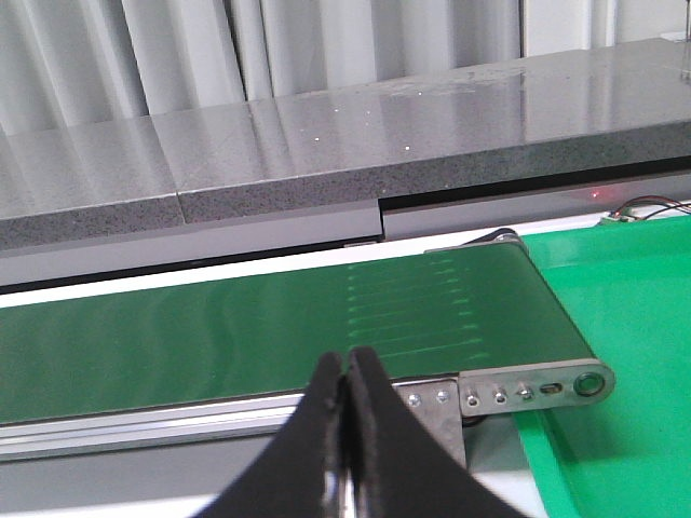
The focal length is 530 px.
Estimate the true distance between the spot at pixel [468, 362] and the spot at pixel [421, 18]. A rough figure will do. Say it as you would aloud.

Ninety-seven centimetres.

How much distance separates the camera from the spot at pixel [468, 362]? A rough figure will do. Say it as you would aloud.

Thirty centimetres.

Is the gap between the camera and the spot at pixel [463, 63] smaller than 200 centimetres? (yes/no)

Yes.

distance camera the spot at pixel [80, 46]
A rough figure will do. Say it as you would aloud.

One hundred thirteen centimetres.

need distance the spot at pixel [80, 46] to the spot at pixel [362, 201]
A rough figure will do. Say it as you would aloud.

Eighty-six centimetres.

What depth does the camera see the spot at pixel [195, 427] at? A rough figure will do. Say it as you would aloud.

Thirty-one centimetres.

